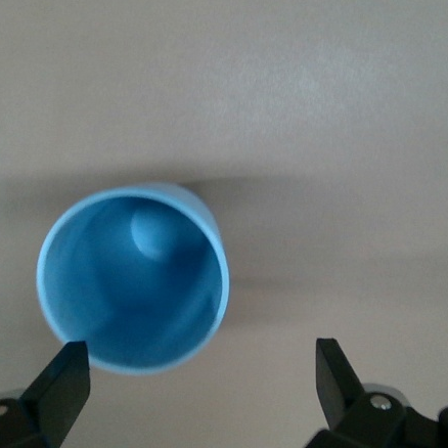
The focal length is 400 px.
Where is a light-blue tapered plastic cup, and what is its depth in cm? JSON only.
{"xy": [134, 268], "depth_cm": 24.7}
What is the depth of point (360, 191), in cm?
25.0
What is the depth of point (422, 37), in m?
0.234
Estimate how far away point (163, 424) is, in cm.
28.2
